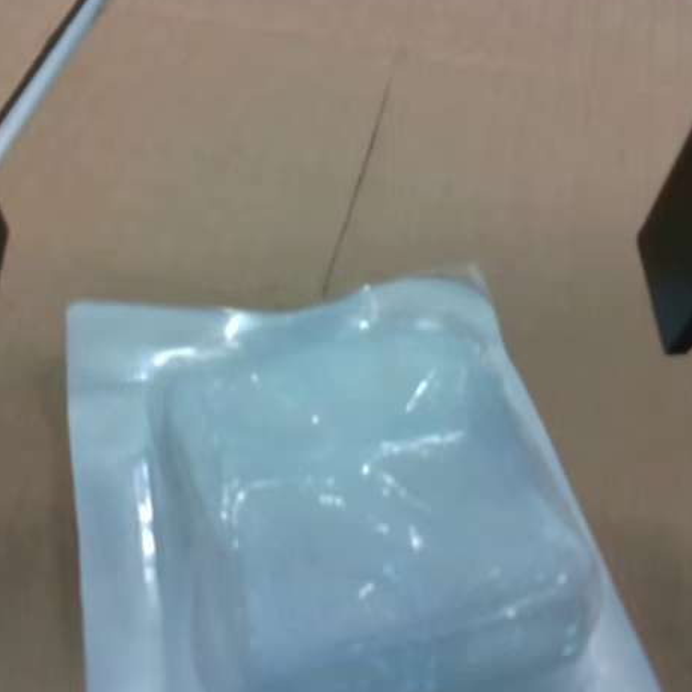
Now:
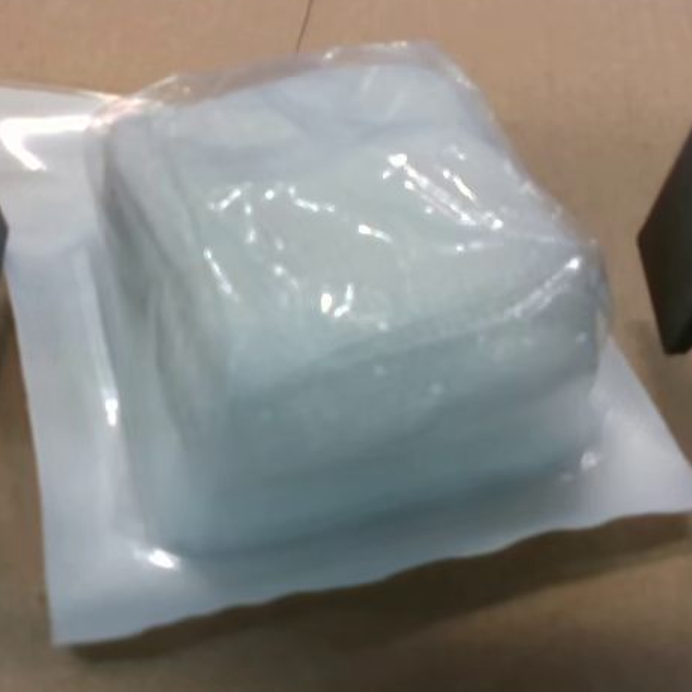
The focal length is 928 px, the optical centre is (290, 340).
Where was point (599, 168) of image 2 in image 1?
[610, 378]
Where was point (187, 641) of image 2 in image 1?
out of view
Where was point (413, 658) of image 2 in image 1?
out of view
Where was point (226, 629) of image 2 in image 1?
out of view
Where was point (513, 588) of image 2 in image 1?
out of view
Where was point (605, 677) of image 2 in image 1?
out of view
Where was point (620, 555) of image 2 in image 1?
out of view
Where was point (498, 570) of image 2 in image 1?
out of view
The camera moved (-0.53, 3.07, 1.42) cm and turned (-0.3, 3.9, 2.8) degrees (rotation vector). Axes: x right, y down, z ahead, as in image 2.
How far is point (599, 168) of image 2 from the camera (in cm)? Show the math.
Match in image 1: (610, 378)
Lens distortion: small
Without the rotation = (610, 378) rotated by (0.3, -3.9, -2.8) degrees = (542, 359)
Disparity in y = 359 − 168 = 191 px
Pixels from centre = 359 − 340 = 19 px
Depth = (focal length × move down − pixels from centre × move ahead) / disparity = (928 × 3.07 − 19 × 1.42) / 191 = (2848.96 − 26.98) / 191 = 2821.98 / 191 = 14.8 cm
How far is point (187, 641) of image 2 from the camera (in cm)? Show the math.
Match in image 1: out of view, so can't triangulate
Depth ≈ 10.0 cm
